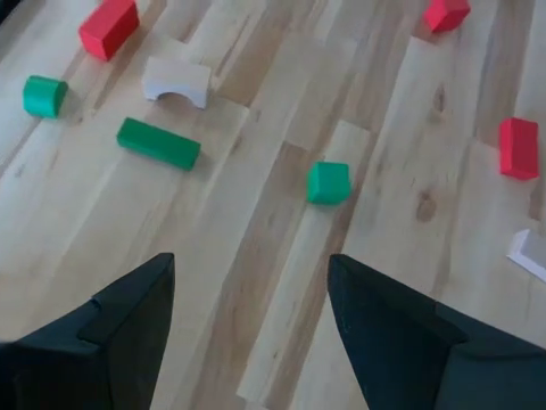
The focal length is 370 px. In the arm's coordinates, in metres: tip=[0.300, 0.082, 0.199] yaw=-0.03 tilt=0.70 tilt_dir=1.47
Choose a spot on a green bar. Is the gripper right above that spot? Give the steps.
Green bar: pixel (156, 144)
Spot straight below the gripper: (221, 318)
Offset right in the picture ≈ -0.063 m
Offset up in the picture ≈ 0.153 m
Picture right, in the arm's axes = (cos(yaw), sin(yaw)) = (cos(-0.03), sin(-0.03)) = (1.000, -0.030)
Picture up, in the arm's axes = (-sin(yaw), cos(yaw)) = (0.030, 1.000)
Move = offset right · picture right + offset up · picture up = -0.063 · (1.000, -0.030) + 0.153 · (0.030, 1.000) = (-0.058, 0.155) m
New position = tip + move = (0.300, 0.082) + (-0.058, 0.155) = (0.242, 0.237) m
Length of the move = √((-0.058)² + 0.155²) = 0.165 m
Lined up (within 0.02 m)? 0.165 ≥ 0.02, so no
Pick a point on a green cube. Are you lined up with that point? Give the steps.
Green cube: pixel (329, 181)
Spot straight below the gripper: (221, 318)
Offset right in the picture ≈ 0.094 m
Offset up in the picture ≈ 0.115 m
Picture right, in the arm's axes = (cos(yaw), sin(yaw)) = (cos(-0.03), sin(-0.03)) = (1.000, -0.030)
Picture up, in the arm's axes = (-sin(yaw), cos(yaw)) = (0.030, 1.000)
Move = offset right · picture right + offset up · picture up = 0.094 · (1.000, -0.030) + 0.115 · (0.030, 1.000) = (0.097, 0.112) m
New position = tip + move = (0.300, 0.082) + (0.097, 0.112) = (0.397, 0.194) m
Length of the move = √(0.097² + 0.112²) = 0.148 m
Lined up (within 0.02 m)? 0.148 ≥ 0.02, so no
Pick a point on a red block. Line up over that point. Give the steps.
Red block: pixel (109, 27)
Spot straight below the gripper: (221, 318)
Offset right in the picture ≈ -0.113 m
Offset up in the picture ≈ 0.270 m
Picture right, in the arm's axes = (cos(yaw), sin(yaw)) = (cos(-0.03), sin(-0.03)) = (1.000, -0.030)
Picture up, in the arm's axes = (-sin(yaw), cos(yaw)) = (0.030, 1.000)
Move = offset right · picture right + offset up · picture up = -0.113 · (1.000, -0.030) + 0.270 · (0.030, 1.000) = (-0.105, 0.273) m
New position = tip + move = (0.300, 0.082) + (-0.105, 0.273) = (0.195, 0.355) m
Length of the move = √((-0.105)² + 0.273²) = 0.292 m
Lined up before the move (within 0.02 m)? 0.292 ≥ 0.02, so no
